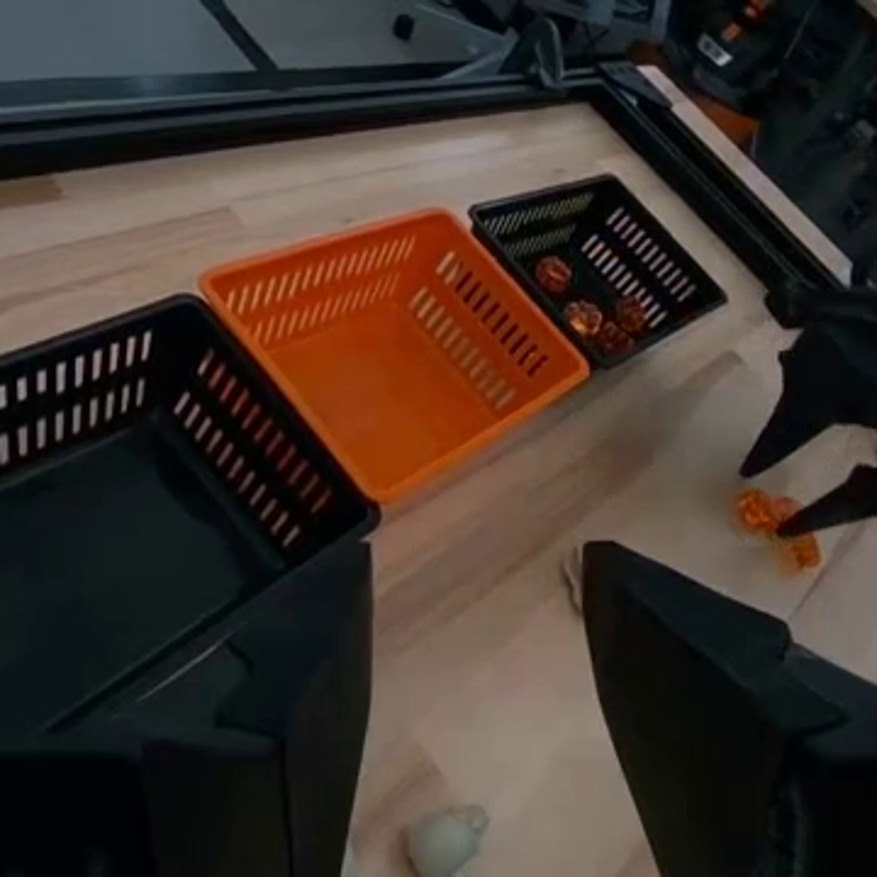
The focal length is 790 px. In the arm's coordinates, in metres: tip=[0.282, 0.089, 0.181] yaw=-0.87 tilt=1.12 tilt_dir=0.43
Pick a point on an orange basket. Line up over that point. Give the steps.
Orange basket: at (410, 352)
Spot straight below the gripper: (157, 864)
Error right in the picture: about 0.075 m
Error up in the picture: about 0.246 m
Picture right, in the arm's axes = (cos(yaw), sin(yaw)) = (cos(-0.87), sin(-0.87)) = (0.645, -0.764)
Picture up, in the arm's axes = (-sin(yaw), cos(yaw)) = (0.764, 0.645)
Move = error right * picture right + error up * picture up = 0.075 * (0.645, -0.764) + 0.246 * (0.764, 0.645) = (0.236, 0.101) m
Target = tip + move = (0.282, 0.089) + (0.236, 0.101) = (0.518, 0.190) m
Distance to move = sqrt(0.236^2 + 0.101^2) = 0.257 m
Lined up already (within 0.02 m)? 0.257 >= 0.02, so no
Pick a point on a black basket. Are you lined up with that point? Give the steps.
Black basket: at (20, 522)
Spot straight below the gripper: (157, 864)
Error right in the picture: about -0.070 m
Error up in the picture: about 0.101 m
Picture right, in the arm's axes = (cos(yaw), sin(yaw)) = (cos(-0.87), sin(-0.87)) = (0.645, -0.764)
Picture up, in the arm's axes = (-sin(yaw), cos(yaw)) = (0.764, 0.645)
Move = error right * picture right + error up * picture up = -0.070 * (0.645, -0.764) + 0.101 * (0.764, 0.645) = (0.032, 0.119) m
Target = tip + move = (0.282, 0.089) + (0.032, 0.119) = (0.314, 0.208) m
Distance to move = sqrt(0.032^2 + 0.119^2) = 0.123 m
Lined up (within 0.02 m)? 0.123 >= 0.02, so no
